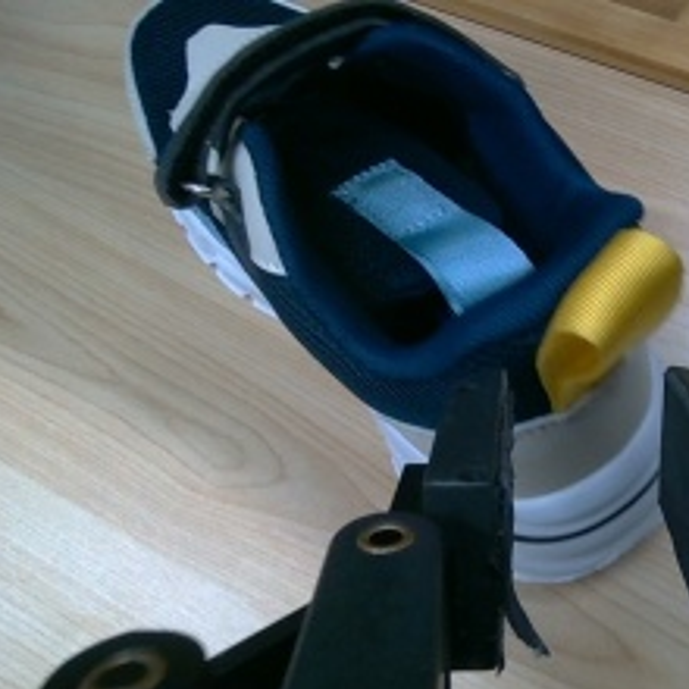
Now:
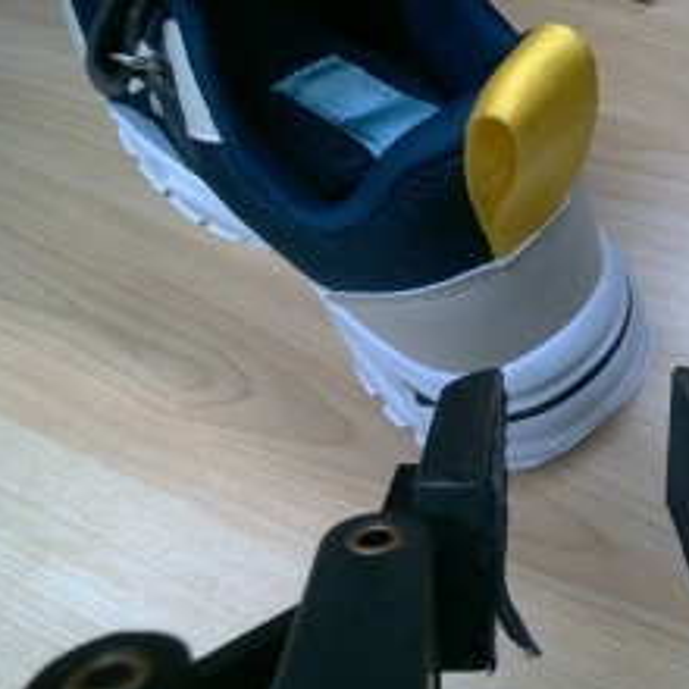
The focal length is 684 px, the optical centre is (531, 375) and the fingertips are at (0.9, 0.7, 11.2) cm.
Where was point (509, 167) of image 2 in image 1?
[582, 361]
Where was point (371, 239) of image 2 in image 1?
[432, 392]
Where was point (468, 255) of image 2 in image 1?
[526, 410]
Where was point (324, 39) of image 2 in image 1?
[382, 138]
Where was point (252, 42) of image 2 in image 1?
[310, 140]
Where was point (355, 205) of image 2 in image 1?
[422, 360]
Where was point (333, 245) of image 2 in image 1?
[393, 390]
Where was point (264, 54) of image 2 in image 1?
[323, 155]
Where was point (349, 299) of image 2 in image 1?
[402, 427]
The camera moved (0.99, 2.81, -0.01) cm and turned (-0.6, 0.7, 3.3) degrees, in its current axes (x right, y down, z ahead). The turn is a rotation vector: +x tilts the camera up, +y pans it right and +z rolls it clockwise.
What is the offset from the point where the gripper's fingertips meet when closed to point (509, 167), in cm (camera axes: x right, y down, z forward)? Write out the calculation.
Match in image 1: (582, 361)
Lens distortion: small
Without the rotation = (582, 361) rotated by (0.6, -0.7, -3.3) degrees = (573, 351)
Parallax in y = 351 - 167 = 184 px
Pixels from centre = 351 - 375 = -24 px
Depth = (focal length * move down - pixels from centre * move ahead) / parallax = (684 * 2.81 - (-24) * (-0.01)) / 184 = (1922.04 - 0.24) / 184 = 1921.8 / 184 = 10.4 cm
Right of the camera = (x - centre x) * depth / focal length = (509 - 531) * 10.4 / 684 = -0.3 cm
Down from the camera = (y - centre y) * depth / focal length = (167 - 375) * 10.4 / 684 = -3.2 cm
From the fingertips = (right, down, depth) - fingertips = (-0.3, -3.2, 10.4) - (0.9, 0.7, 11.2) = (-1.2, -3.9, -0.8) cm
Between the fingers? no
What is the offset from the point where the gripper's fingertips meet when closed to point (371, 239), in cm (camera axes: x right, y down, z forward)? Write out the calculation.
Match in image 1: (432, 392)
Lens distortion: small
Without the rotation = (432, 392) rotated by (0.6, -0.7, -3.3) degrees = (424, 391)
Parallax in y = 391 - 239 = 152 px
Pixels from centre = 391 - 375 = 16 px
Depth = (focal length * move down - pixels from centre * move ahead) / parallax = (684 * 2.81 - 16 * (-0.01)) / 152 = (1922.04 - (-0.16)) / 152 = 1922.2 / 152 = 12.6 cm
Right of the camera = (x - centre x) * depth / focal length = (371 - 531) * 12.6 / 684 = -2.9 cm
Down from the camera = (y - centre y) * depth / focal length = (239 - 375) * 12.6 / 684 = -2.5 cm
From the fingertips = (right, down, depth) - fingertips = (-2.9, -2.5, 12.6) - (0.9, 0.7, 11.2) = (-3.8, -3.2, 1.4) cm
Between the fingers? no
